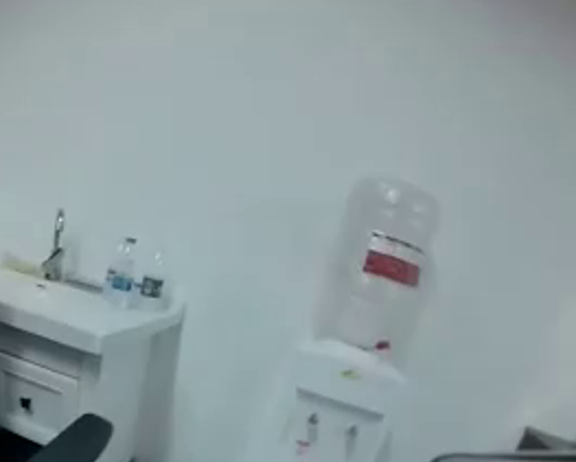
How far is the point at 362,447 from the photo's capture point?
2.381 ft

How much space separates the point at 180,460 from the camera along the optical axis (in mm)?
954

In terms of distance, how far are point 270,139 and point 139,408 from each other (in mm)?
993

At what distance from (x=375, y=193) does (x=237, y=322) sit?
562 mm

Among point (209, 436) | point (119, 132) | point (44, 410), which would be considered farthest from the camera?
point (119, 132)

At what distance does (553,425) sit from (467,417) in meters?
0.421

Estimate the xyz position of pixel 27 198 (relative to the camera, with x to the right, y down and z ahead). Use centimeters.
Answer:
(-95.5, -19.6, 108.4)

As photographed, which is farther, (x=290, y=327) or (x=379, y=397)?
(x=290, y=327)

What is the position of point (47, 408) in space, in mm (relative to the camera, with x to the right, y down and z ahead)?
(-575, 377, 578)

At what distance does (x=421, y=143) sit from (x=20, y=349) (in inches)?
50.56

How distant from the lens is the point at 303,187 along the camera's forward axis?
1.084 m

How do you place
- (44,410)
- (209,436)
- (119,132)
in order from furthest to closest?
1. (119,132)
2. (209,436)
3. (44,410)

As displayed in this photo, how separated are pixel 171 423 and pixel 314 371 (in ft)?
2.040

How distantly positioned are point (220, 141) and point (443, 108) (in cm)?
73.3

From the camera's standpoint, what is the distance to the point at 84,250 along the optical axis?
105.7 centimetres

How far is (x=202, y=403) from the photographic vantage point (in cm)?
98.5

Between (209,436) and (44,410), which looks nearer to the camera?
(44,410)

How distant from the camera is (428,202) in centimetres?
86.2

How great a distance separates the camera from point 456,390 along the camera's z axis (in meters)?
1.008

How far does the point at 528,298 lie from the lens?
105.1 cm

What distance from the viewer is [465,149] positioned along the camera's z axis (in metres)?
1.113

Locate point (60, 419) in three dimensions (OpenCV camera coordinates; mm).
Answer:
(-540, 403, 574)

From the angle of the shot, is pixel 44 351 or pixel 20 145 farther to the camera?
pixel 20 145
